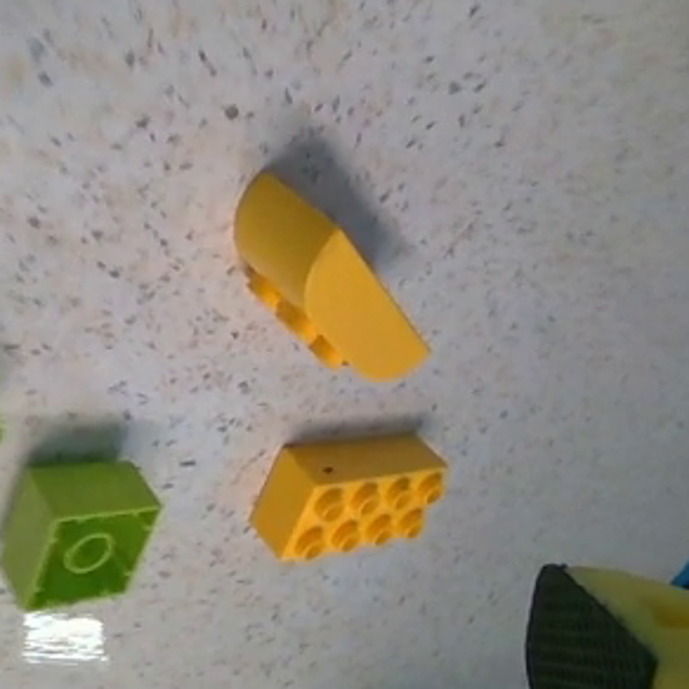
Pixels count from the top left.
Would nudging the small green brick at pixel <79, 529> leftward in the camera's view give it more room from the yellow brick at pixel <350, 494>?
yes
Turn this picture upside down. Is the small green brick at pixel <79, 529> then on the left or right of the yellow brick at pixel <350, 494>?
right
